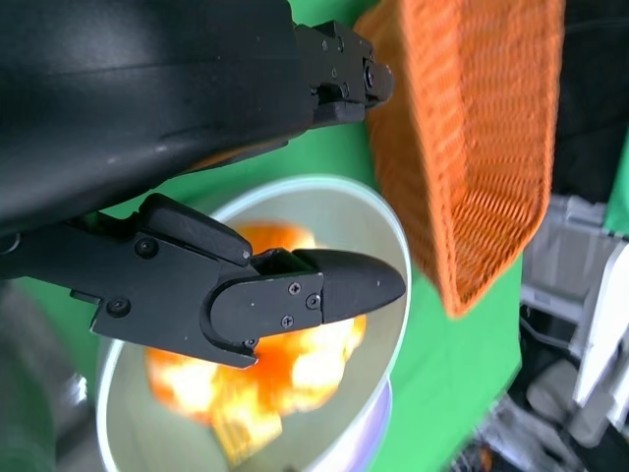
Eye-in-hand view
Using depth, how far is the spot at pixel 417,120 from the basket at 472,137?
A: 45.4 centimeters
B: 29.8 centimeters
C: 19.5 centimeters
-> C
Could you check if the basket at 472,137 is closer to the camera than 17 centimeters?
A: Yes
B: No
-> B
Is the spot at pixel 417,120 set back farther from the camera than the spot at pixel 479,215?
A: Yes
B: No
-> B
